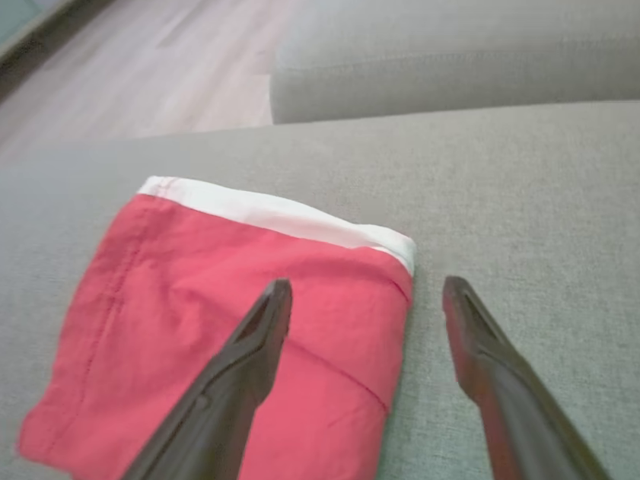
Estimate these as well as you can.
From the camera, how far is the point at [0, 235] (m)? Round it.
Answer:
0.38 metres
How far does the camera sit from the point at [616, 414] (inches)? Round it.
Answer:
5 inches
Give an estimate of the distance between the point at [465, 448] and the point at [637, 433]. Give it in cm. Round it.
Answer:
7 centimetres
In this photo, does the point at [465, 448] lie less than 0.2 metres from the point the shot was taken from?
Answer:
Yes
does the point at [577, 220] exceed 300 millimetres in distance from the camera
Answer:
No
